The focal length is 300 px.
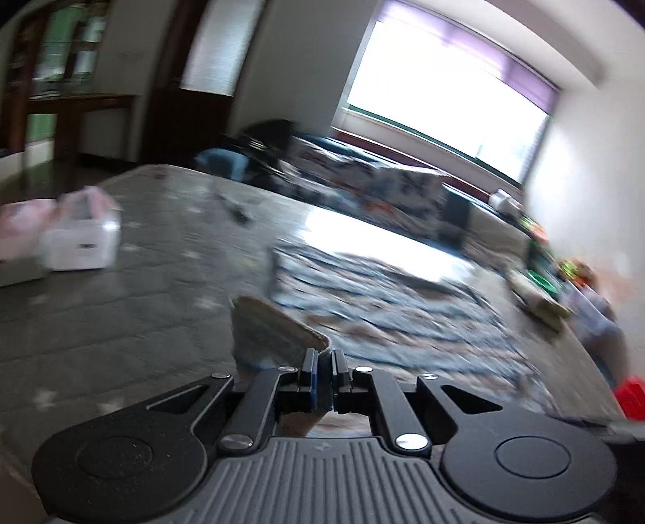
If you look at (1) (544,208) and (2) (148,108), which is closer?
(2) (148,108)

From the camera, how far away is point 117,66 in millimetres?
1673

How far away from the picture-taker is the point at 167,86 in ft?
6.429

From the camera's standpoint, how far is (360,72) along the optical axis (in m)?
2.337

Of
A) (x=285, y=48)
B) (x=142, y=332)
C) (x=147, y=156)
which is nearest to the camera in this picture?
(x=142, y=332)

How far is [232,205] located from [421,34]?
2.921 meters

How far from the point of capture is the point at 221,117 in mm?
2096

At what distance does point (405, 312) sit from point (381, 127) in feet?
8.168

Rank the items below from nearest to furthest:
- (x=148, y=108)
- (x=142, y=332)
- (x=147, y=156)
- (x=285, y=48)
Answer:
(x=142, y=332), (x=285, y=48), (x=148, y=108), (x=147, y=156)

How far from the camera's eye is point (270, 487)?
48 millimetres

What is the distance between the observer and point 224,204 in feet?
1.574

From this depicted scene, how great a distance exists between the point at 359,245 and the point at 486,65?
3.039 metres

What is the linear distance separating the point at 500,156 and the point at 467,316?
9.942 ft

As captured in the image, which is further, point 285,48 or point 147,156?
point 147,156

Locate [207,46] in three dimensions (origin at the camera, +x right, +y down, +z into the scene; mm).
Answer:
(-1060, -2127, 1919)

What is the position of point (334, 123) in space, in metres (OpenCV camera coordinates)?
(0.070, -1.180, 2.015)

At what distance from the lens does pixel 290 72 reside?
1792 millimetres

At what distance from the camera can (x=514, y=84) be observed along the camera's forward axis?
2104mm

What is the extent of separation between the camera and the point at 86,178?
180.4 cm

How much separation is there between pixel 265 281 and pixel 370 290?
137 millimetres

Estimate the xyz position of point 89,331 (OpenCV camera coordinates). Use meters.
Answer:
(-0.212, 0.045, 0.206)

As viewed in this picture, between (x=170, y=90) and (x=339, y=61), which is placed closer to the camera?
(x=339, y=61)

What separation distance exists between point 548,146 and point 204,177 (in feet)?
10.936
